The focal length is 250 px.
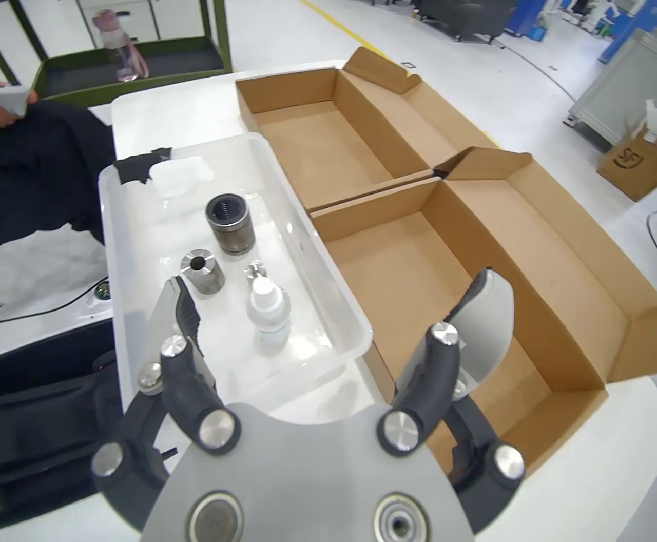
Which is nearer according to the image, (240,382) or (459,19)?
(240,382)

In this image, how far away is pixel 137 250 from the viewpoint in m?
0.327

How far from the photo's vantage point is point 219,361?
0.908 feet

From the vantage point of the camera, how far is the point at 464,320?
0.085 meters

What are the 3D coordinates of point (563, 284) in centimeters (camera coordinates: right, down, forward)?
(32.2, 3.5, 30.6)

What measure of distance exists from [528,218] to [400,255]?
230 mm

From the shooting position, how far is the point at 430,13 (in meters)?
2.579

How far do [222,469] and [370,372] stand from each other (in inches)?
10.21

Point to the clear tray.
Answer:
(328,354)

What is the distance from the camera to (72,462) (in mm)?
424

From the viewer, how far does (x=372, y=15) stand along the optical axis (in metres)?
2.627

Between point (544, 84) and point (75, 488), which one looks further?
point (544, 84)

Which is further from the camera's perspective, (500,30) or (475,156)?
(500,30)

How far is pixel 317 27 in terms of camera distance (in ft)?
7.372

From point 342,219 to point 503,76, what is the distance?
297.5 centimetres

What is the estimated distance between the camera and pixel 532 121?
1.769 m

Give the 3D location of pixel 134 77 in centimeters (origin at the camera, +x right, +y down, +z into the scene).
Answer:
(-67.7, -65.4, 83.1)

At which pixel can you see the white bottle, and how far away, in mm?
[267, 308], 201 mm

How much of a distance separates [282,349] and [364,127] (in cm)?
42.2
